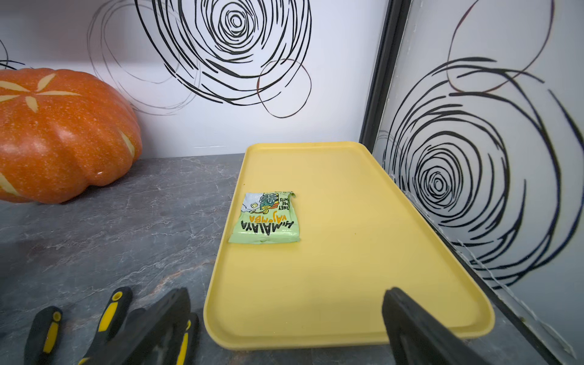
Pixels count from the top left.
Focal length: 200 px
(1) From this vantage point, how far off is pixel x=162, y=353, in mm?
Solution: 80mm
(2) Camera distance of the yellow tray at x=315, y=335, in mm?
Solution: 180mm
(3) Estimate depth: pixel x=496, y=15. In mm, please.
Solution: 249mm
(4) Which object, pixel x=78, y=258 or pixel x=149, y=217, has more distance to the camera?
Solution: pixel x=149, y=217
